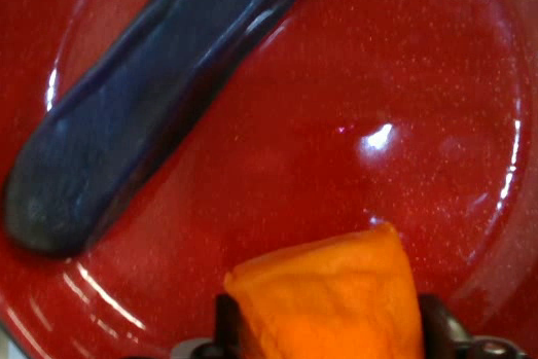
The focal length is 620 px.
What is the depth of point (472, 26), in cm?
22.6
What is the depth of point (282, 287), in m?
0.169
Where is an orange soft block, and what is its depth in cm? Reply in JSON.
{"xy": [335, 329], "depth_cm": 16.3}
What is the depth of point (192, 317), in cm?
25.4
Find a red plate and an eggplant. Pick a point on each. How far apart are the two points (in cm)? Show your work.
Red plate: pixel (346, 93), depth: about 23.5 cm
Eggplant: pixel (141, 104), depth: about 21.2 cm
Difference across the image: about 7.5 cm
Depth difference = 23.5 - 21.2 = 2.3 cm
Total distance = sqrt(difference across the image^2 + depth difference^2) = sqrt(7.5^2 + 2.3^2) = 7.8 cm
